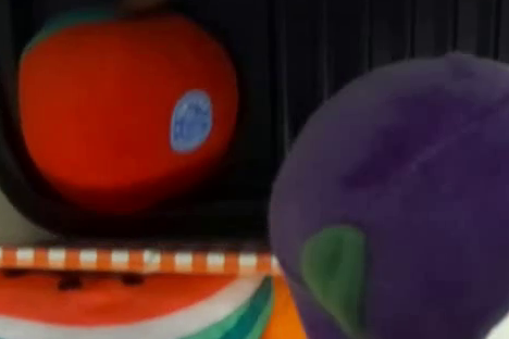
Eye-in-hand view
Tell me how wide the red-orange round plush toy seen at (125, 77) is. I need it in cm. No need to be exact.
~8 centimetres
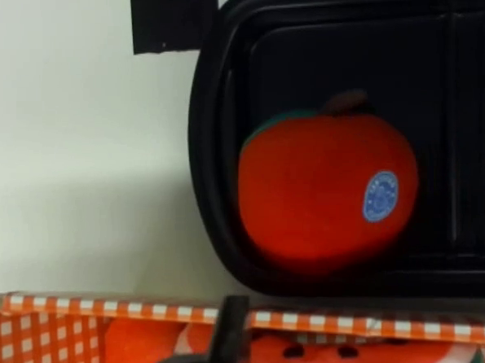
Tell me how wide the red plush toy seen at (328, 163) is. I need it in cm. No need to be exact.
~8 centimetres
